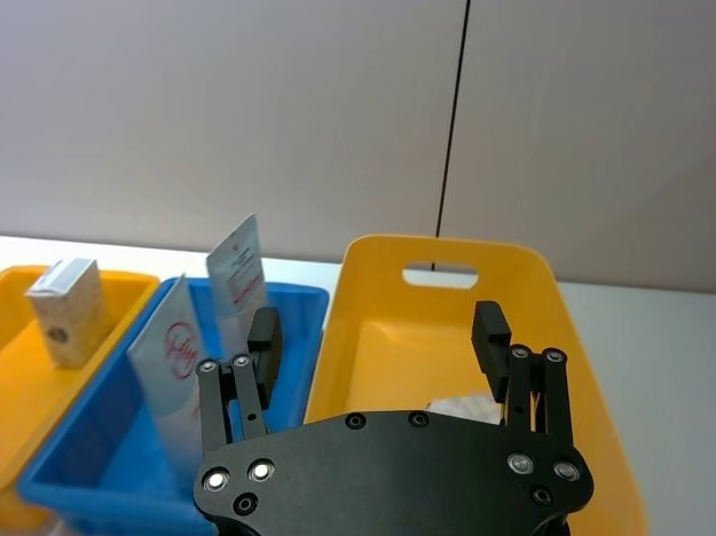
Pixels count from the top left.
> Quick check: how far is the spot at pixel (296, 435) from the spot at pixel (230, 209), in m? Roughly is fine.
0.50 meters
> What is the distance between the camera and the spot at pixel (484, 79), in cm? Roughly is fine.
44 centimeters
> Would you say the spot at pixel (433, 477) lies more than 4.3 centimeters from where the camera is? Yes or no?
Yes
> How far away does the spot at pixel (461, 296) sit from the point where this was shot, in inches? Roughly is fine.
19 inches
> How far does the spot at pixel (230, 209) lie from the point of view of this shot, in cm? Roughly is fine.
58 centimeters
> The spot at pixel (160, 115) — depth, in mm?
502 millimeters
